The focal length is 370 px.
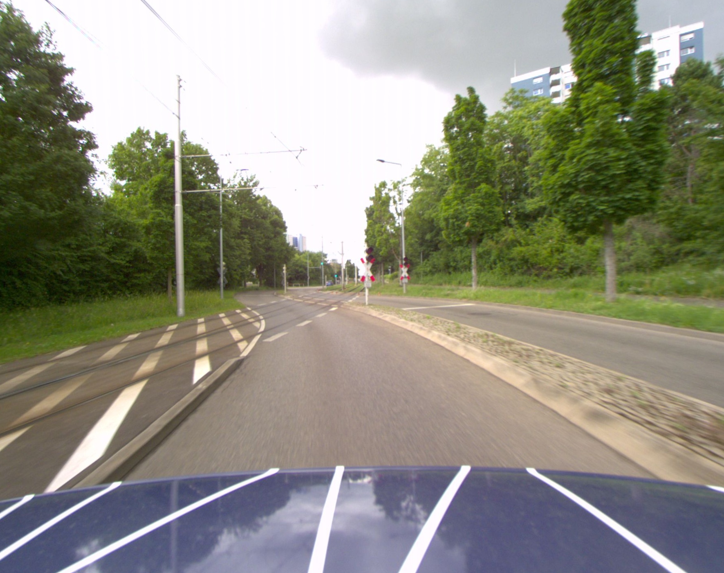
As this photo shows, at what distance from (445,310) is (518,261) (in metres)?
10.9

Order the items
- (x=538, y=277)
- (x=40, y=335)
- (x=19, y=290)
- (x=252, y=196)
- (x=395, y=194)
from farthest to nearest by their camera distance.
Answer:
(x=252, y=196) > (x=395, y=194) > (x=538, y=277) > (x=19, y=290) > (x=40, y=335)

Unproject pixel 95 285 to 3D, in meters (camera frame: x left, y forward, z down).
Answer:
(15.88, 21.14, -0.06)

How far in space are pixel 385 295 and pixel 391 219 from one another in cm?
884

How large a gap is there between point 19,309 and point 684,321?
77.8 feet

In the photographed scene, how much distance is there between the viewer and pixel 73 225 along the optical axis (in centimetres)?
1146

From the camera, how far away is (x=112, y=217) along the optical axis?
81.2 ft

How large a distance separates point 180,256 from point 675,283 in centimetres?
2021

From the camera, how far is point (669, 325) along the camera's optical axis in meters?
9.23

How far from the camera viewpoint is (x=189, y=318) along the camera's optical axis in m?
16.3

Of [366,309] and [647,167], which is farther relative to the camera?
[366,309]

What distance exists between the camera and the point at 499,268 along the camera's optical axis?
87.5 ft

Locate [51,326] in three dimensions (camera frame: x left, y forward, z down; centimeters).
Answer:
(1087, 1236, 139)

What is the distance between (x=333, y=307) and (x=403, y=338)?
11807mm

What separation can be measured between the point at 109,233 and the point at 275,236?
42377 millimetres

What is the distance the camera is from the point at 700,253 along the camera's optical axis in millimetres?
16627

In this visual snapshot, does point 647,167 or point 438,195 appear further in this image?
point 438,195

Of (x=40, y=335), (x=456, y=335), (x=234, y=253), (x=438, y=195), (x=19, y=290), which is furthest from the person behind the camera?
(x=234, y=253)

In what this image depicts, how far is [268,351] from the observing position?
8823 mm

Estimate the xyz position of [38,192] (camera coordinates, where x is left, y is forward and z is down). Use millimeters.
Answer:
(10904, 11806, -3132)

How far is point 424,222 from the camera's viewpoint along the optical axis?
4222cm

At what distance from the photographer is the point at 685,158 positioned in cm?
3239

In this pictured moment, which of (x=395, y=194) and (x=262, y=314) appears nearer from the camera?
(x=262, y=314)
